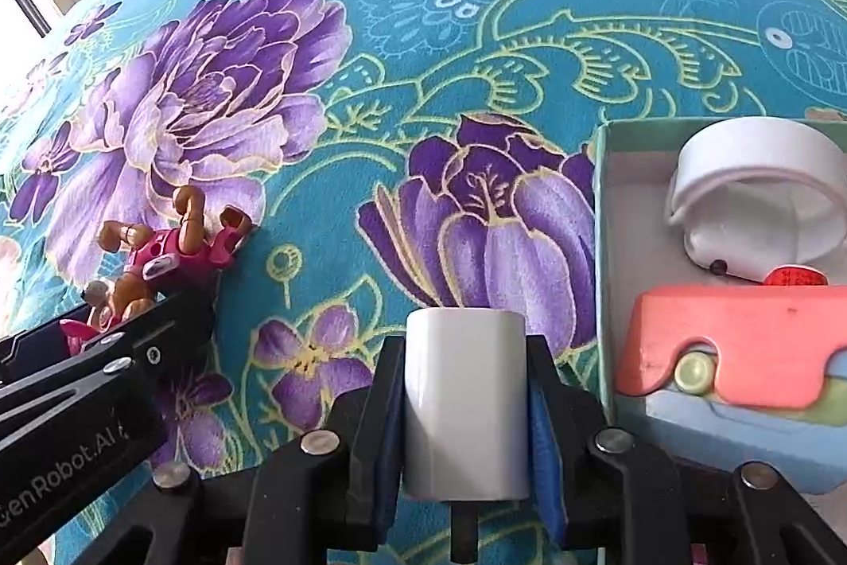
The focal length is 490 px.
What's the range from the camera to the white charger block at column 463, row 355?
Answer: 10 cm
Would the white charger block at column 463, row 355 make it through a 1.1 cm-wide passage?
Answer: No
